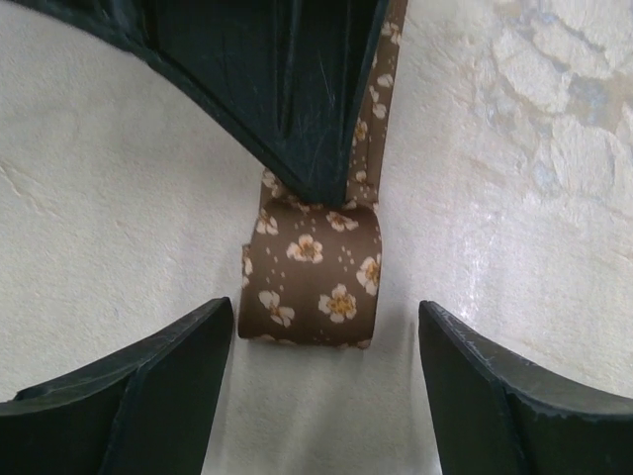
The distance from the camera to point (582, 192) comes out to 17.2 cm.
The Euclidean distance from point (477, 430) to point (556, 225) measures 11.8 cm.
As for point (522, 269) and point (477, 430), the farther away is point (522, 269).
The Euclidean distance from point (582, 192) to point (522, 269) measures 4.4 cm.
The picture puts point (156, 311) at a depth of 16.0 cm.
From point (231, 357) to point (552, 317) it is 12.4 cm.
